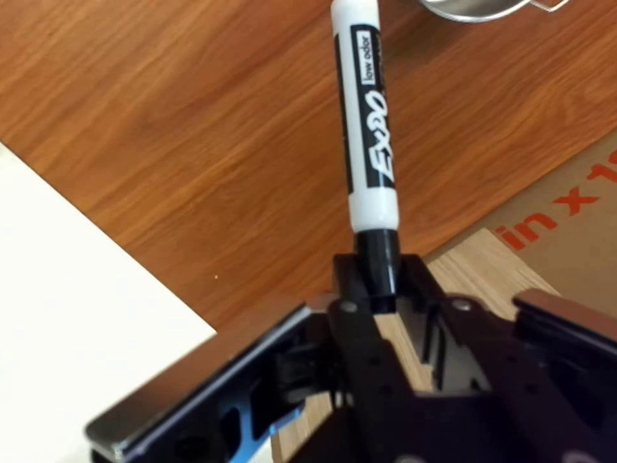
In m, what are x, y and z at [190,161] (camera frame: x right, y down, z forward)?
(-0.076, -0.045, 0.303)

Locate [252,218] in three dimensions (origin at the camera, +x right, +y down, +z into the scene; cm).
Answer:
(-3.9, -0.9, 32.9)

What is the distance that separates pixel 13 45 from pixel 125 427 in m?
0.26

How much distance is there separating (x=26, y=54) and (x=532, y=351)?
0.29 m

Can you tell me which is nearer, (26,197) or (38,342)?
(26,197)

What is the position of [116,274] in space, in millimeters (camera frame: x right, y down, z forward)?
(-414, 93, 1009)

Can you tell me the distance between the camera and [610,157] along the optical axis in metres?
0.33

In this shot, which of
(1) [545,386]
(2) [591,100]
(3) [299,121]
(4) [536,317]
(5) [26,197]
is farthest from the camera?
(5) [26,197]

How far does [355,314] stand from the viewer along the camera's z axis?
125 millimetres

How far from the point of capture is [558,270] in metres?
0.29

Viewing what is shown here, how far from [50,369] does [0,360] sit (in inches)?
4.25

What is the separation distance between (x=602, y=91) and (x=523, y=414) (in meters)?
0.32

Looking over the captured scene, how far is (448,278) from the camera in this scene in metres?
0.34

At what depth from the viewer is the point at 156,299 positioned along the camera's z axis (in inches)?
41.42

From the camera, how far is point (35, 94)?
272mm

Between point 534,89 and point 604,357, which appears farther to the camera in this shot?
point 534,89

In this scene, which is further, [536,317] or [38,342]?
[38,342]

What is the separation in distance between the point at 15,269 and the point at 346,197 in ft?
2.98

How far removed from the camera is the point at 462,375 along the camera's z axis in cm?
10.9

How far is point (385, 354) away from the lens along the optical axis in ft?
0.33

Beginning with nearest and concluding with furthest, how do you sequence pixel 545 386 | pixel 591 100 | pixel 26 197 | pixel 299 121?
pixel 545 386 < pixel 299 121 < pixel 591 100 < pixel 26 197

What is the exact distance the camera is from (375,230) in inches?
5.85

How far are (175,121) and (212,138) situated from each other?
24mm
